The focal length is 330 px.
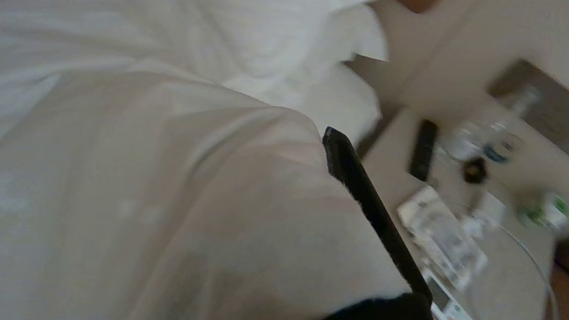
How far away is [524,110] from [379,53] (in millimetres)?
327

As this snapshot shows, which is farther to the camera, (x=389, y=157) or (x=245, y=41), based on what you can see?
(x=389, y=157)

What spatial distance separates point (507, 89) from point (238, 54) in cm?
56.0

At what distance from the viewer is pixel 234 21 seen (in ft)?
1.547

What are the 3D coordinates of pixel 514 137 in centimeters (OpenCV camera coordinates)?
(51.1, -5.0, 71.1)

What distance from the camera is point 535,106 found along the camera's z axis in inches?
25.59

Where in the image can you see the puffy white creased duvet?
(169,212)

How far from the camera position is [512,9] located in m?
0.583

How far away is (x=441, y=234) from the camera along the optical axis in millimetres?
630

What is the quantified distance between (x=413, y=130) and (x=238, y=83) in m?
0.486

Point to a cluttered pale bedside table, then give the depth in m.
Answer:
(477,232), 0.666 m

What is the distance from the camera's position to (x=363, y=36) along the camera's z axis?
2.331ft

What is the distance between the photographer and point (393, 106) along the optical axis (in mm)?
850

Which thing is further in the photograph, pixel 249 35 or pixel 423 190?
pixel 423 190

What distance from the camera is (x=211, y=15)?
47.5 centimetres

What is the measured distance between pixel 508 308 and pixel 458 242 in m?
0.151

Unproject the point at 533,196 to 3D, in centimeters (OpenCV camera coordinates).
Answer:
(59.2, 8.7, 76.2)

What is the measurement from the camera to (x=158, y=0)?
44.2 cm
